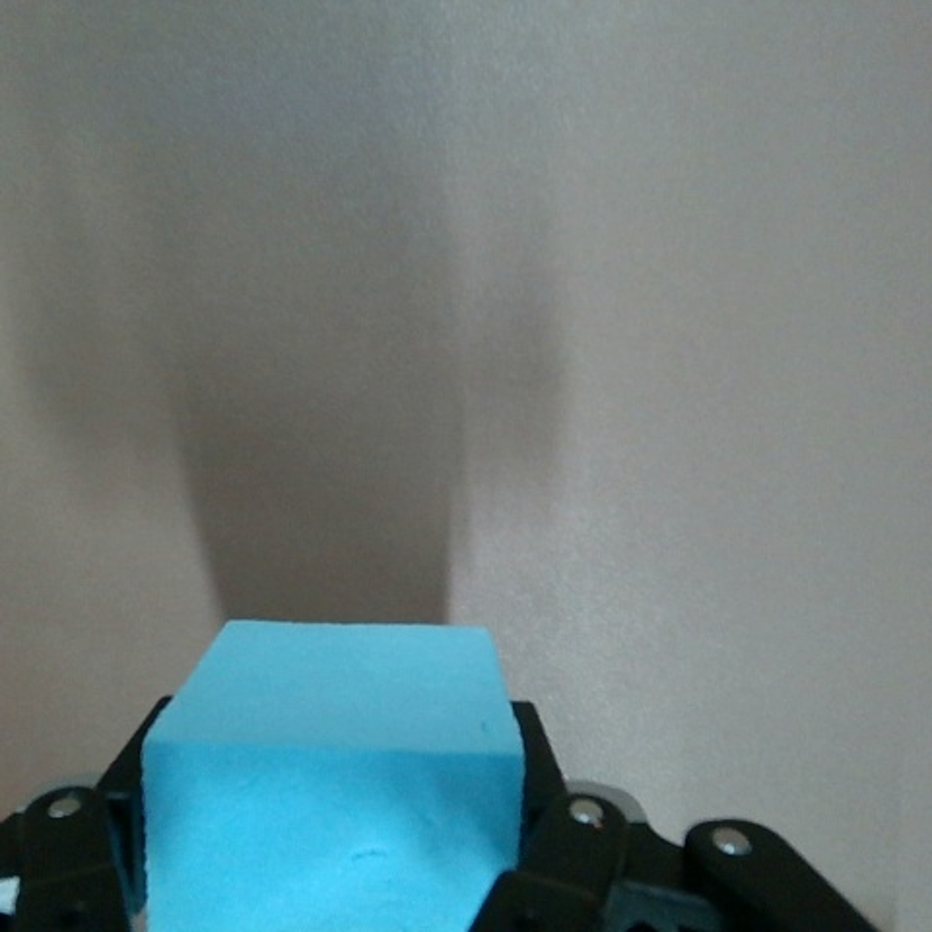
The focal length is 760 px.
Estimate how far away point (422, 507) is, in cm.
21.4
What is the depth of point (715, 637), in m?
0.22
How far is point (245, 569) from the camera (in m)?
0.22
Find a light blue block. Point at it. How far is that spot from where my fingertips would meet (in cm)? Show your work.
Where the fingertips would meet: pixel (347, 758), depth ≈ 16.4 cm
Light blue block: pixel (334, 765), depth ≈ 11.9 cm
Forward = object depth - fingertip depth = 11.9 - 16.4 = -4.5 cm
Right of the fingertips ≈ 0.1 cm
Down from the fingertips ≈ -1.6 cm
Straight-line distance = sqrt(forward^2 + right^2 + down^2) = sqrt((-4.5)^2 + 0.1^2 + (-1.6)^2) = 4.8 cm
